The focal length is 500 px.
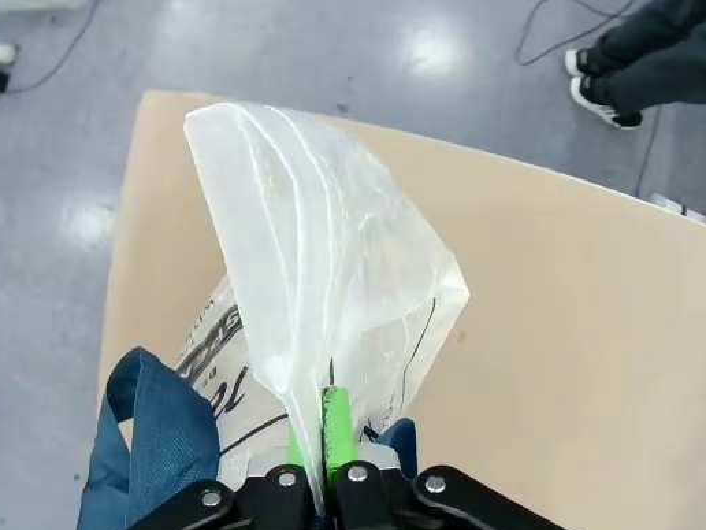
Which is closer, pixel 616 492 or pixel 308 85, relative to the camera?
pixel 616 492

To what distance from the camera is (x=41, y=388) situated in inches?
55.35

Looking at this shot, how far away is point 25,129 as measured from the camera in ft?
4.399

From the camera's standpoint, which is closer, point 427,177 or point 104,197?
point 427,177

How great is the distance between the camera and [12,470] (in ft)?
4.699

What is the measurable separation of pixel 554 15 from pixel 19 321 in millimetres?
2008

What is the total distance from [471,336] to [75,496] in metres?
1.637

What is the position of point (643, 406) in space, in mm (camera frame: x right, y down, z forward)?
(356, 166, 516)

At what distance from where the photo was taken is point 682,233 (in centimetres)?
50.0

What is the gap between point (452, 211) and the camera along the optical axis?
495mm

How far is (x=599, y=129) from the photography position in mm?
1396

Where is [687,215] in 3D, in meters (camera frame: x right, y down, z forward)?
(1.135, -0.181, 1.413)

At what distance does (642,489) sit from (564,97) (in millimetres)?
1208

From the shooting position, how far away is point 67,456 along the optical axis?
56.23 inches

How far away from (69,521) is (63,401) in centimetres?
50.4

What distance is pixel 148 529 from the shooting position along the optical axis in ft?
0.278
